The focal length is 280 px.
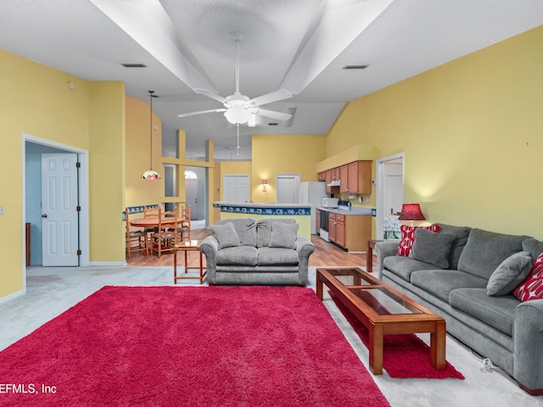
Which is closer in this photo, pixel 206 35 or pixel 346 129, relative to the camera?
pixel 206 35

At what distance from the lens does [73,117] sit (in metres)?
4.53

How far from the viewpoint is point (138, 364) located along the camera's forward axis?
6.90 ft

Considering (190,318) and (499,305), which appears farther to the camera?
(190,318)

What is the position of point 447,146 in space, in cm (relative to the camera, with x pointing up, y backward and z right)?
(81, -411, 248)

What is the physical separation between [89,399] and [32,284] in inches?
127

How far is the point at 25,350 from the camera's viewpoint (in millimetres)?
2259

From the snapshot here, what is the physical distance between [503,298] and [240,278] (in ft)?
9.04

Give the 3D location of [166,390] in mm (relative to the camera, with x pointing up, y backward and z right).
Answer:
(-1248, -1836, -704)

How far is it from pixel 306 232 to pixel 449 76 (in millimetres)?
3310

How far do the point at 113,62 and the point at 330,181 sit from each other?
19.5 ft

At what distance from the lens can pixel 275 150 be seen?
941cm

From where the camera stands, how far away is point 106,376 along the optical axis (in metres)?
1.96

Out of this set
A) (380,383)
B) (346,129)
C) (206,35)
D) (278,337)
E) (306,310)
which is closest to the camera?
(380,383)

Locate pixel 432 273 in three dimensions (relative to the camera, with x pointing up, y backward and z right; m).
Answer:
(-0.75, -3.12, 1.73)

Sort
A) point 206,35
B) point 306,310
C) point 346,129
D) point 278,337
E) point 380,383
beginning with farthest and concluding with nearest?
1. point 346,129
2. point 206,35
3. point 306,310
4. point 278,337
5. point 380,383

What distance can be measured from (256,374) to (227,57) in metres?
4.23

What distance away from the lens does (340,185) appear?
7350 mm

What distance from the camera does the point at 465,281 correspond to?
283 centimetres

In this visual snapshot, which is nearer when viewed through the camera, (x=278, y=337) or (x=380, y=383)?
(x=380, y=383)

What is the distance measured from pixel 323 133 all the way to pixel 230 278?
22.1 feet

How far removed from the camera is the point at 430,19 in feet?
10.2

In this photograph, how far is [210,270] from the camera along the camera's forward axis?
3.83 metres
